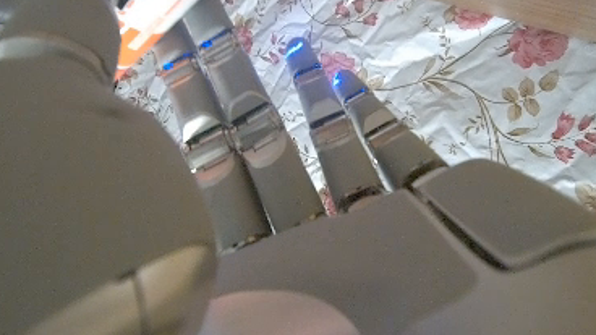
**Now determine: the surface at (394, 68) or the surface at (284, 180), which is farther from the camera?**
surface at (394, 68)

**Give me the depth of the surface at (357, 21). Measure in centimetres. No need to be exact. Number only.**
54

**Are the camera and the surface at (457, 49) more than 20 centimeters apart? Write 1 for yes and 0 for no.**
1

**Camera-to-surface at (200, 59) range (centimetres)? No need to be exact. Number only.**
13

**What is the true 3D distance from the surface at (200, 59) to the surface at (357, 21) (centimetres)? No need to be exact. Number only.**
46

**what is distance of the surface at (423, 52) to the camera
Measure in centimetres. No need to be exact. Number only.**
50

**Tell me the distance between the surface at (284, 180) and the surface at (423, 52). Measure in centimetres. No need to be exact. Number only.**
45

